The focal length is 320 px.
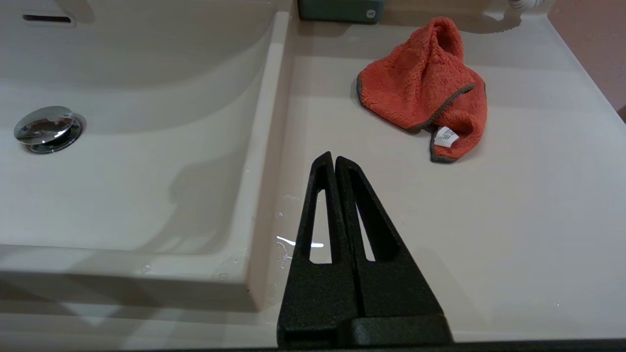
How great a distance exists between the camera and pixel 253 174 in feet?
0.725

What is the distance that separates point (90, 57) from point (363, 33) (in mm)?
352

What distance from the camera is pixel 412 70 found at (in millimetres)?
300

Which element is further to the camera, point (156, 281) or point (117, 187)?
point (117, 187)

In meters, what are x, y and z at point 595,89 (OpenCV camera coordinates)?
(0.312, -0.099, 0.345)

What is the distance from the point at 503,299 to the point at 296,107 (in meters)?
0.248

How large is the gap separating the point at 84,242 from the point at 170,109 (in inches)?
6.82

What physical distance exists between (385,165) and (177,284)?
0.638ft

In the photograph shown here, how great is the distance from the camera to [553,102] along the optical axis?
1.092 feet

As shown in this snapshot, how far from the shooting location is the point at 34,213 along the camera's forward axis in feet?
1.039

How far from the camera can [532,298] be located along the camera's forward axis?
0.226 metres

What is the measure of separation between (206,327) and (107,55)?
36.6 centimetres

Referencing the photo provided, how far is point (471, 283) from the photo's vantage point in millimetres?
232

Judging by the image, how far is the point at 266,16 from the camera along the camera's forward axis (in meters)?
0.340

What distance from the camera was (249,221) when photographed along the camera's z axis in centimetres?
20.1

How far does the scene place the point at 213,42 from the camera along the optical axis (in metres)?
0.366

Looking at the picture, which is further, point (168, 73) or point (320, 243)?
point (168, 73)

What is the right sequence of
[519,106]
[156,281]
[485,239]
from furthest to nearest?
1. [519,106]
2. [485,239]
3. [156,281]

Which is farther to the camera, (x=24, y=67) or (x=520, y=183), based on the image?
(x=24, y=67)

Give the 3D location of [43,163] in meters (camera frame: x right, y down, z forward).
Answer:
(-0.312, -0.017, 0.358)

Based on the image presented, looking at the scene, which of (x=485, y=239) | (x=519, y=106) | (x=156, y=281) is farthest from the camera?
(x=519, y=106)

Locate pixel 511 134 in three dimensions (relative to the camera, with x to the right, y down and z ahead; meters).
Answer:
(0.196, -0.044, 0.310)

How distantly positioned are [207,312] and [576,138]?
37.1 cm
